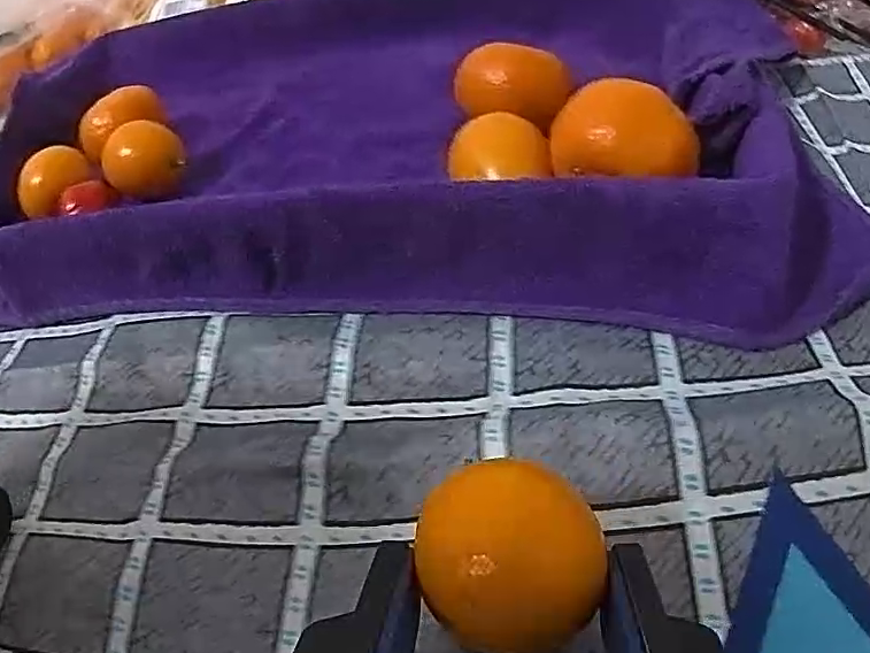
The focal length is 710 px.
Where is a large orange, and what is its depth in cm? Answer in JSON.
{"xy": [493, 148], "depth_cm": 19.9}
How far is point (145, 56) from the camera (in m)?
0.325
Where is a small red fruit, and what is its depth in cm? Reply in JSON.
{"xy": [91, 194], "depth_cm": 22.4}
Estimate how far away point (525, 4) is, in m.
0.307
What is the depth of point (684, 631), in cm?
9.1
